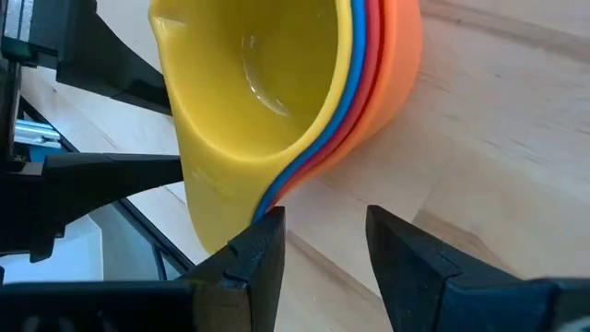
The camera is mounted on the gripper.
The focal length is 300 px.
Order the spot at pixel 174,170 and the spot at pixel 242,247 by distance to the camera: which is closest?
a. the spot at pixel 242,247 b. the spot at pixel 174,170
a
Find the real distance, not the image one, between the spot at pixel 257,149 and the spot at pixel 402,259.
a. 3.9 cm b. 5.7 cm
b
Can you tell how far the spot at pixel 366,156 is from the camera?
a. 122.2 cm b. 28.8 cm c. 14.0 cm d. 59.4 cm
c
Give me the range from the camera to the spot at pixel 466,271.
a. 6.1 cm b. 3.6 cm
a
Could you work out the distance between the spot at pixel 366,156 and the spot at pixel 174,170?
a. 24.3 cm b. 14.5 cm c. 8.7 cm
c
Distance from camera to the spot at pixel 487,15: does it exceed 8 cm?
a. Yes b. No
a
